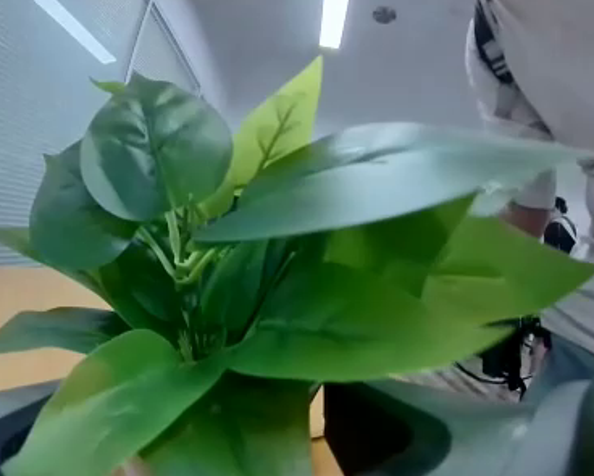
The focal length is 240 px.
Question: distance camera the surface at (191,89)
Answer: 201 centimeters.

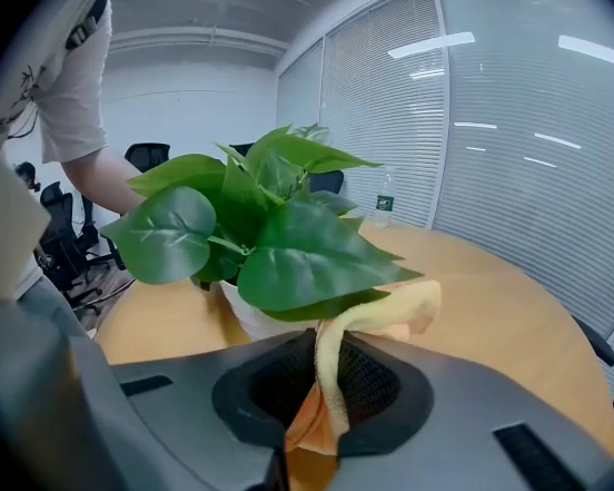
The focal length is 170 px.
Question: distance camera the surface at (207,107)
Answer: 176 centimeters.

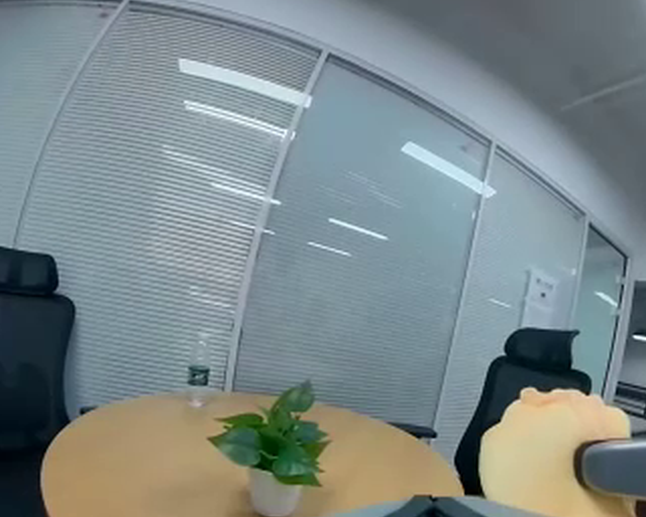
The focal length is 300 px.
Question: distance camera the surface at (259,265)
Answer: 140 centimeters.

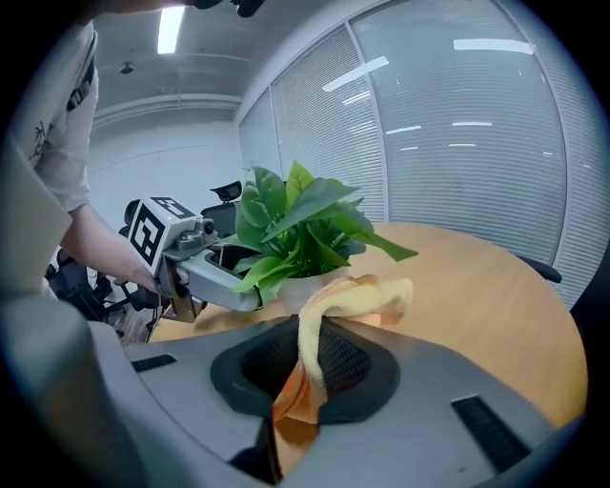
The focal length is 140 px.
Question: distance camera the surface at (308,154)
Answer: 116 centimeters.

